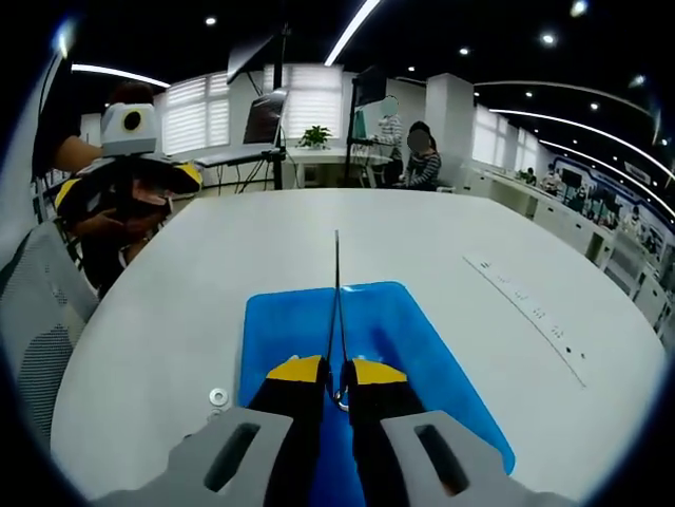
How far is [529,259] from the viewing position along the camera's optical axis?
0.340m

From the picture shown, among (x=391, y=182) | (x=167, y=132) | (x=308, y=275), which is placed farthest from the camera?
(x=167, y=132)

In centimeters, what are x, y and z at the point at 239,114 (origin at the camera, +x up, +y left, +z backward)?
(269.9, 186.0, -327.0)

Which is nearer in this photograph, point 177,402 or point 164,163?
point 177,402

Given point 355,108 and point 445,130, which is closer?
point 355,108

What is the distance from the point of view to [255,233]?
367mm

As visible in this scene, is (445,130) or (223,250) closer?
(223,250)

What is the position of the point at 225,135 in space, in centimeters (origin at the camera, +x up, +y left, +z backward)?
(233.0, 216.5, -339.3)

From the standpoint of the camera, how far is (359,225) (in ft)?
1.374

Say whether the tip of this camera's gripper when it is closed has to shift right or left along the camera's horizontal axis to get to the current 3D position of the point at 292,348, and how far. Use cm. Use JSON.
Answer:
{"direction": "left", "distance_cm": 4.2}

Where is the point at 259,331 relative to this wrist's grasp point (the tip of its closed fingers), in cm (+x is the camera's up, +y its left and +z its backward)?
(1.1, 5.9, -1.8)

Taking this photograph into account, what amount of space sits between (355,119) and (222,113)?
3.277m

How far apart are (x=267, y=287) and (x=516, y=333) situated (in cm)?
29.3

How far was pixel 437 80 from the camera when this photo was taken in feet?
9.263

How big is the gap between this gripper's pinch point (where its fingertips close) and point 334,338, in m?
0.058

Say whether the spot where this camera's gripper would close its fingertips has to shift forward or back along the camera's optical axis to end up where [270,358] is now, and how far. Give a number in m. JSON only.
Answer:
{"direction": "forward", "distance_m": 0.029}

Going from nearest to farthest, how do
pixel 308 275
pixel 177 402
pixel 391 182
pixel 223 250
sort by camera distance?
pixel 177 402 → pixel 308 275 → pixel 223 250 → pixel 391 182

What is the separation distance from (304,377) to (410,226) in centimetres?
40.1

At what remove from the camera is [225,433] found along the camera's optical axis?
0.044 metres

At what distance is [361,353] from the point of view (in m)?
0.172

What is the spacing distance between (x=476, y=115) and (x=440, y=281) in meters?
5.413

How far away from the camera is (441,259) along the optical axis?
0.321 meters

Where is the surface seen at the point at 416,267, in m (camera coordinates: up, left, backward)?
(-0.014, -0.108, -0.297)

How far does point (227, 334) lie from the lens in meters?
0.179

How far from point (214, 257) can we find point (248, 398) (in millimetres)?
257

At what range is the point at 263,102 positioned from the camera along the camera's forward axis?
70.5 cm

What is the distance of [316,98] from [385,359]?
449.1 centimetres
